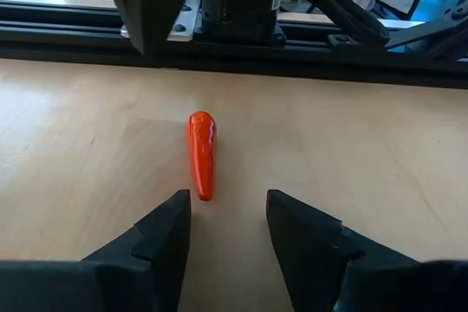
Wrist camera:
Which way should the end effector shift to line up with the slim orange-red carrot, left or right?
left
